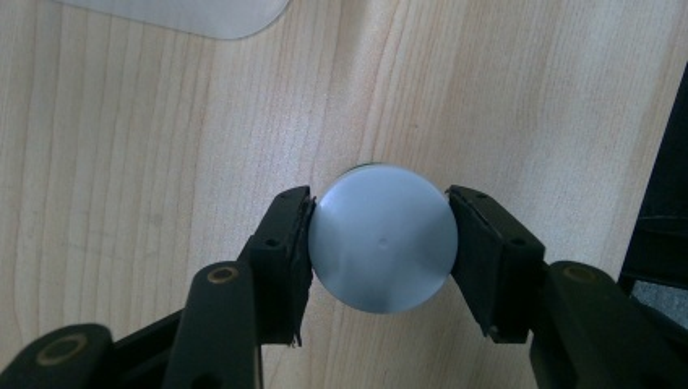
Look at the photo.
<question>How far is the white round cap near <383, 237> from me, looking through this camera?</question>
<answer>9.0 centimeters</answer>
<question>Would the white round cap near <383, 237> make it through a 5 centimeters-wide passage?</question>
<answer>Yep</answer>
